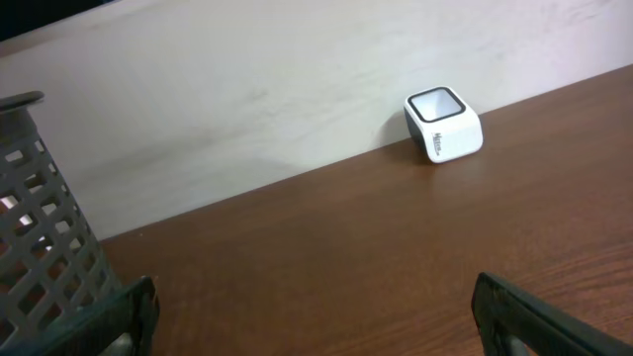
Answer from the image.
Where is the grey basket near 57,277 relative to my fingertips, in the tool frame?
left: 22.0 cm, then down: 12.2 cm, then forward: 13.4 cm
